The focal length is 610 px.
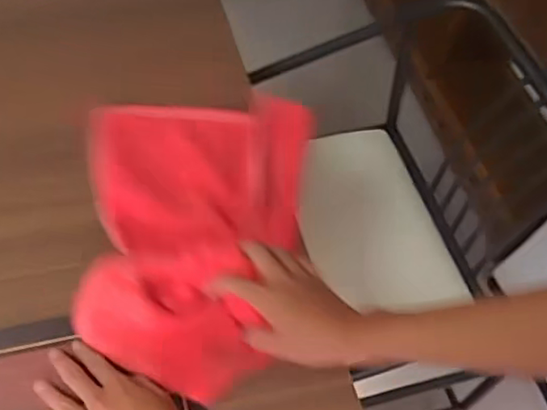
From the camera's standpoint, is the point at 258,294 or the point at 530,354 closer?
the point at 530,354

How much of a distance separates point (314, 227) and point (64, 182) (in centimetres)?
45.8

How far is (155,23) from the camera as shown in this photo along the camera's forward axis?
0.882 m

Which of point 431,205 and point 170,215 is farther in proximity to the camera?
point 431,205

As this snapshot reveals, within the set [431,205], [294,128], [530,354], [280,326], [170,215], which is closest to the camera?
[530,354]

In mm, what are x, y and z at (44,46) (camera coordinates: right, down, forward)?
(-306, -210, 794)

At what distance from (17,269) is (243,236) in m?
0.249

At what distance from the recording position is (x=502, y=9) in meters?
1.384

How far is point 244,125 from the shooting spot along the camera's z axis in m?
0.761

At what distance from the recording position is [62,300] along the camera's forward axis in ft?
2.040

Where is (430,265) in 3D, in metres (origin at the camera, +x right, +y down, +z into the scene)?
(0.246, 0.100, 1.017)

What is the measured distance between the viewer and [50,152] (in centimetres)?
72.6

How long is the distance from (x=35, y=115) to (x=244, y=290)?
1.215 ft

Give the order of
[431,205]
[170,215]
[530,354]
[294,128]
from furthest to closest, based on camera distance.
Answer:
1. [431,205]
2. [294,128]
3. [170,215]
4. [530,354]

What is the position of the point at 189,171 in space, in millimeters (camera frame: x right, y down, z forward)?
(-98, -38, 699)

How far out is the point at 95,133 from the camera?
2.345 ft

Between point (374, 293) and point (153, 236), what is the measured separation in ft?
1.590

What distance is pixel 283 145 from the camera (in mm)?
747

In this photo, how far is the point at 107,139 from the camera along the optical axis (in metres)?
0.701

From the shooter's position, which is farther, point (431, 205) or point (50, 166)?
point (431, 205)

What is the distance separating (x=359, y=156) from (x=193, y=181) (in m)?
0.487

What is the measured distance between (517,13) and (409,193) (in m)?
0.554

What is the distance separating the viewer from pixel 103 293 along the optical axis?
22.47 inches
